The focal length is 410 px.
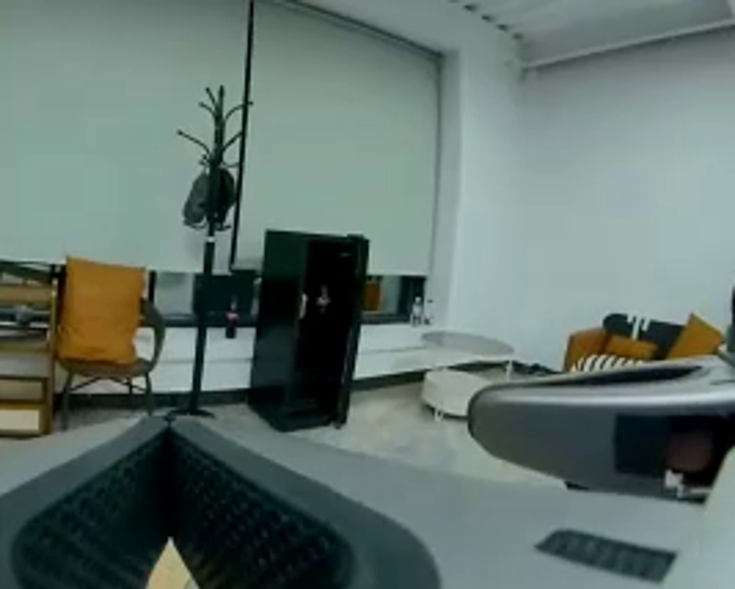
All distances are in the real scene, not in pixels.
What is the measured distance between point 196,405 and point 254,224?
1.15 m

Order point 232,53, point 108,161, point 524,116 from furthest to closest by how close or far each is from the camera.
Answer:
point 524,116 → point 232,53 → point 108,161

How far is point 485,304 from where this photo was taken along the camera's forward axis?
3927 mm

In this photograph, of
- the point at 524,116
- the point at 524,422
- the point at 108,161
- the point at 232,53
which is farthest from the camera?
the point at 524,116

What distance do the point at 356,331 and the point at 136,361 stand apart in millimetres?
1186

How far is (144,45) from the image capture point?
1.85 metres

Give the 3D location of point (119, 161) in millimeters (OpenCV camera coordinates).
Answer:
(-1282, -714, 1880)

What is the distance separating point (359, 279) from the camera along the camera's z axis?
234.5 centimetres

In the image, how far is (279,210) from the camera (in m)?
2.62

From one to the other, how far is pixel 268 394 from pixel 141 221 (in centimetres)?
120.9

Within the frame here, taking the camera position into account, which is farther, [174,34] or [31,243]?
[174,34]

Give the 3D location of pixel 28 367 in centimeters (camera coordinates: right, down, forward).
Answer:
(-160.5, 44.7, 161.4)

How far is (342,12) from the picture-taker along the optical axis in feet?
8.73

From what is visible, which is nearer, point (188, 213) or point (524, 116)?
point (188, 213)

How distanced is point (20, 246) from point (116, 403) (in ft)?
3.35

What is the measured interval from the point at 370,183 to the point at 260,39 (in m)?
1.28

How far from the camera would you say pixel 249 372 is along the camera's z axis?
2451mm

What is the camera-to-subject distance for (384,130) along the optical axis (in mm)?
3123

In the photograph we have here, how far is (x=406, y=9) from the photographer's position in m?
2.81

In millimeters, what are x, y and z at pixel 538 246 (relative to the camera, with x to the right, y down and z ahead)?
(1573, -398, 4100)

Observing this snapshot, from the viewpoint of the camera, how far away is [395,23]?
2891 mm

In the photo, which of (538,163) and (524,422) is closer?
(524,422)

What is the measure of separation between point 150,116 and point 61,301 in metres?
1.16
